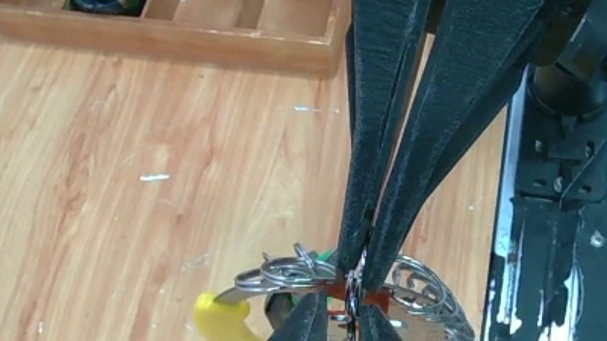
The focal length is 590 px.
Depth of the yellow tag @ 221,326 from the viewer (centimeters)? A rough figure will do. The yellow tag @ 221,326 sits about 20cm away.
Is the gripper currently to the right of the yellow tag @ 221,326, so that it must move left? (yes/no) Yes
